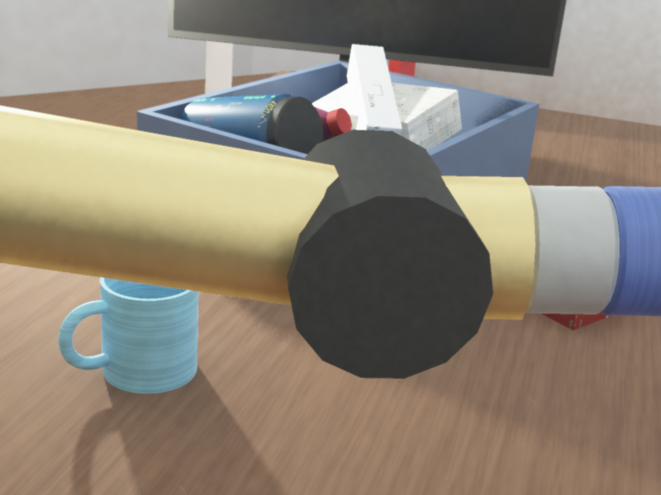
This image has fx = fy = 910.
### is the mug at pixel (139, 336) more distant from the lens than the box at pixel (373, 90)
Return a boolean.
false

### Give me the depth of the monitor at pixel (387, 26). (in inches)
approx. 53.2 inches

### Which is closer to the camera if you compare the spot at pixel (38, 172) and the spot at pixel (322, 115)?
the spot at pixel (38, 172)

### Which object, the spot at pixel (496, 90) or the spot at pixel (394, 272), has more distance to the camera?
the spot at pixel (496, 90)

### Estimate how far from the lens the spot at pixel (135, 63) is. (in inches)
approx. 173.0 inches

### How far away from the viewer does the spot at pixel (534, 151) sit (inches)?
approx. 54.0 inches

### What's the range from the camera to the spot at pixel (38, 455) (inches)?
approx. 24.3 inches

